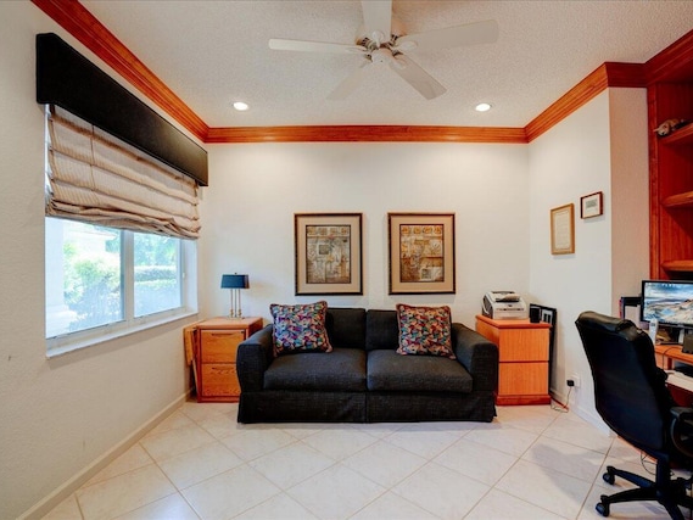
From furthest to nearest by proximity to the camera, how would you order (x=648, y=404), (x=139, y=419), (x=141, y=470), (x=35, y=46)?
(x=139, y=419) → (x=141, y=470) → (x=35, y=46) → (x=648, y=404)

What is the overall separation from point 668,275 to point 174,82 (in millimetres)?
4074

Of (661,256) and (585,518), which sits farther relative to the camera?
(661,256)

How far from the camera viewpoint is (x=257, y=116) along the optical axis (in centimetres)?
318

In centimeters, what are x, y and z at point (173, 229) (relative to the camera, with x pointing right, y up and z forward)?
(-149, 27, 288)

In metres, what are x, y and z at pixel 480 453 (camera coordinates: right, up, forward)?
(0.92, -1.31, 2.12)

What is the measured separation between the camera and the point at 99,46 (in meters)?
2.11

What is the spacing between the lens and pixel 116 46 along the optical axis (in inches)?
86.0

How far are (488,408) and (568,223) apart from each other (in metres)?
1.75

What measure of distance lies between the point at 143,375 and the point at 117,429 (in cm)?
38

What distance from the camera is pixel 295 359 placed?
2786 mm

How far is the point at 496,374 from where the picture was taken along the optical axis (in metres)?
2.50

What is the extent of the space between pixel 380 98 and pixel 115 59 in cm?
192

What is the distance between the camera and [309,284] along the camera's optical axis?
3471 millimetres

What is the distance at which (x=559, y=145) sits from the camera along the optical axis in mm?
2875

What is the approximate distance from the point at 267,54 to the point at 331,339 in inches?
96.8

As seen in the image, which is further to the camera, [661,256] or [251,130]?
[251,130]

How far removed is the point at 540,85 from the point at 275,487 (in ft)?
11.4

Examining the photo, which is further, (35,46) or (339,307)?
(339,307)

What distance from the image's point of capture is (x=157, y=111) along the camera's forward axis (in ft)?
9.05

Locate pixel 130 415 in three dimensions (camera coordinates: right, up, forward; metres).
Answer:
(-1.53, -1.12, 2.38)

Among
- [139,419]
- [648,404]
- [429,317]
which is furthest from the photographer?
[429,317]

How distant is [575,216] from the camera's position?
267 centimetres
